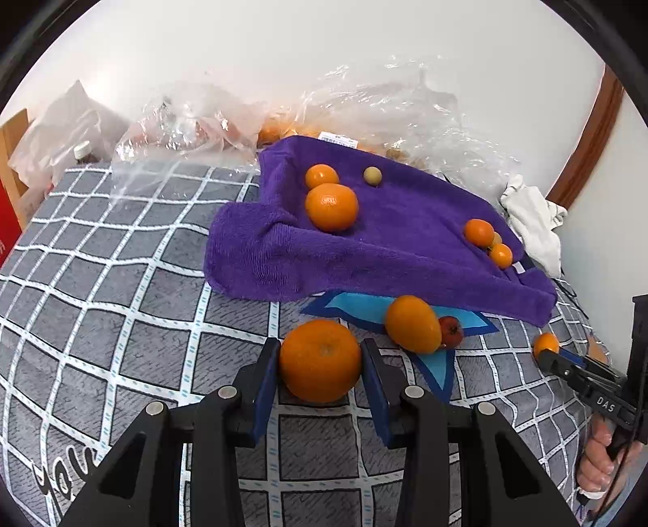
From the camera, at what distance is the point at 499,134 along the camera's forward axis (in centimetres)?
36.2

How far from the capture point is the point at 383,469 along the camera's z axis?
9.5 cm

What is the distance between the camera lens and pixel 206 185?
20.8 centimetres

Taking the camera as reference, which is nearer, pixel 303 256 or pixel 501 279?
pixel 303 256

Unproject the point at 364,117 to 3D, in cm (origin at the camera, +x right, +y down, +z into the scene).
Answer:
(7.0, -26.4, 33.7)

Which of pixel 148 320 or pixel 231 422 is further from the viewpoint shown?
pixel 148 320

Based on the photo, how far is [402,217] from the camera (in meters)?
0.258

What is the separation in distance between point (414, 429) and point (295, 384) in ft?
0.185

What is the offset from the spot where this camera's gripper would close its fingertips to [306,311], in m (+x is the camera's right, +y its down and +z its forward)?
(-0.009, -0.016, 0.022)

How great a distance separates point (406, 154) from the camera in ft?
1.149

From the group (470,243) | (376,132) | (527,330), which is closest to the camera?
(527,330)

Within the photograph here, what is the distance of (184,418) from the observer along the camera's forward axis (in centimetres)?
6.4

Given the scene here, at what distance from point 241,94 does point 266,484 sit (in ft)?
1.592

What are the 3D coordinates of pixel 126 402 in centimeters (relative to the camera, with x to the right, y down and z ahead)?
(-9.5, 5.9, 8.3)

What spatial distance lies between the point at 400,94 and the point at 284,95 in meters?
0.194

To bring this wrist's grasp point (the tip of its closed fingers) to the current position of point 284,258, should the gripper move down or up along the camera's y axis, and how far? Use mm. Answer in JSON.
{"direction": "up", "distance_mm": 48}

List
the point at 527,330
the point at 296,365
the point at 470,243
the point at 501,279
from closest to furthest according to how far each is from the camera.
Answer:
the point at 296,365, the point at 501,279, the point at 527,330, the point at 470,243

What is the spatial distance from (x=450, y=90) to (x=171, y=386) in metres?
0.551

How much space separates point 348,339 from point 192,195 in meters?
0.186

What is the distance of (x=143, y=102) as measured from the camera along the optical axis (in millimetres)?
202

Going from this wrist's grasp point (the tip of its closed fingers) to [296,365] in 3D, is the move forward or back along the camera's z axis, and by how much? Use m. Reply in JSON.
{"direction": "back", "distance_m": 0.029}

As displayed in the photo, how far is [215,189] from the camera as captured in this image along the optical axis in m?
0.206

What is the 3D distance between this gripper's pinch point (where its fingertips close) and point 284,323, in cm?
2.6

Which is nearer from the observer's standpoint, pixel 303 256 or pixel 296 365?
pixel 296 365

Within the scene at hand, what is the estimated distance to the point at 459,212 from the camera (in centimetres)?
32.3

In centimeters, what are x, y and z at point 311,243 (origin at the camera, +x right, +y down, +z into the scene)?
(-0.5, -2.1, 13.9)

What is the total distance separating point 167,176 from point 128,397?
20.8 centimetres
